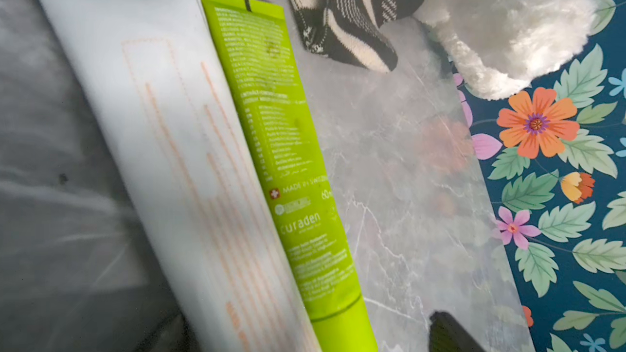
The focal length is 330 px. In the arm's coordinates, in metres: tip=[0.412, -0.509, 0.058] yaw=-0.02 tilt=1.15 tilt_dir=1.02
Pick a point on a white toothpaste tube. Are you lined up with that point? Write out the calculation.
White toothpaste tube: pixel (187, 178)
Spot straight below the gripper: (299, 326)
Error right in the picture ≈ -0.040 m
Error up in the picture ≈ 0.036 m
Picture right, in the arm's axes = (cos(yaw), sin(yaw)) = (cos(-0.02), sin(-0.02)) = (1.000, -0.020)
Picture up, in the arm's axes = (-sin(yaw), cos(yaw)) = (0.020, 1.000)
Move = error right × picture right + error up × picture up = -0.040 × (1.000, -0.020) + 0.036 × (0.020, 1.000) = (-0.039, 0.037) m
Target = tip + move = (0.412, -0.509) + (-0.039, 0.037) = (0.373, -0.472) m
Distance to move = √((-0.039)² + 0.037²) = 0.054 m
Lined up (within 0.02 m)? 0.054 ≥ 0.02, so no
